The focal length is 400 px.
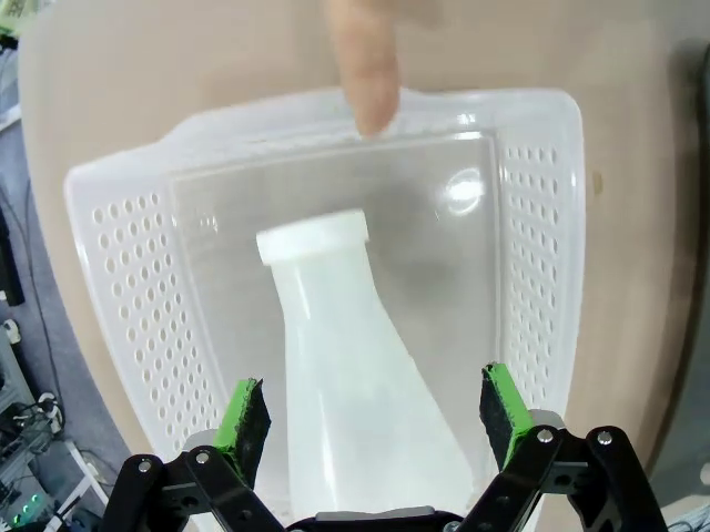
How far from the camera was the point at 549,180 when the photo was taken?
145 millimetres

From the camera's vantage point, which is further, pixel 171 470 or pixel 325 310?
pixel 325 310

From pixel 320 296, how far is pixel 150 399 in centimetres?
10.9

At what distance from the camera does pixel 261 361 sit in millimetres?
248

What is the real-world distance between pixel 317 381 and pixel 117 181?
13.4 cm

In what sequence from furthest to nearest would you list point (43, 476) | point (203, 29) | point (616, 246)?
point (43, 476), point (616, 246), point (203, 29)

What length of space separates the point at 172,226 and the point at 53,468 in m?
2.565

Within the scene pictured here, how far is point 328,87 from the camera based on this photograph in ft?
0.635

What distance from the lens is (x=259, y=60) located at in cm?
19.0

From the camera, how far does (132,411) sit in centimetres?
27.7

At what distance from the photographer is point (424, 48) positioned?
18.3 centimetres

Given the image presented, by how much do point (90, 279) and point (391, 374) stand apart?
144 mm

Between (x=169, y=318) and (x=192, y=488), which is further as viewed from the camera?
(x=169, y=318)

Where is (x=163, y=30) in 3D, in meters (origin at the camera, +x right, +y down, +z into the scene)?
(-0.111, -0.140, 0.186)

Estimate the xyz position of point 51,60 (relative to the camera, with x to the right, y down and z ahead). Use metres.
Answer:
(-0.209, -0.145, 0.192)

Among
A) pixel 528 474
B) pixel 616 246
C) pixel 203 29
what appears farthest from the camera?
pixel 616 246

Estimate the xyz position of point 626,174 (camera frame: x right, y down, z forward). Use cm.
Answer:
(15.8, -5.6, 19.3)

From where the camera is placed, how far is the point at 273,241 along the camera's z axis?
0.549 feet

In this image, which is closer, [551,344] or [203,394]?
[551,344]

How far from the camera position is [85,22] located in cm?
18.3

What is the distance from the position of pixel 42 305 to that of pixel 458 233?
1.714 m

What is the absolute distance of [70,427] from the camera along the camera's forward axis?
1503 millimetres
